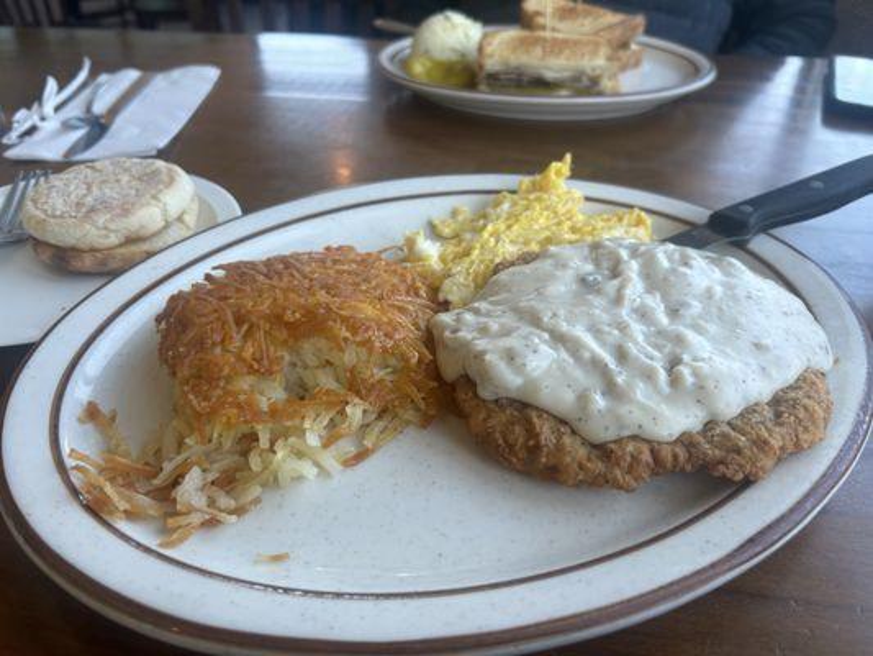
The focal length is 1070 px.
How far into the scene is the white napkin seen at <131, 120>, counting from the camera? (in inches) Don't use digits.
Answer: Twenty-nine inches
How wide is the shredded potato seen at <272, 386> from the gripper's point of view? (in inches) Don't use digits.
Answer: Four inches
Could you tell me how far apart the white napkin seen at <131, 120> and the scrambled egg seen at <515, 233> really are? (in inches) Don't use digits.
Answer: Thirteen inches
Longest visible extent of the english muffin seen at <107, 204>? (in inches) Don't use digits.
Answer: Four inches
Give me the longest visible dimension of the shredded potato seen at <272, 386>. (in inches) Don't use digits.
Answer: Seven inches
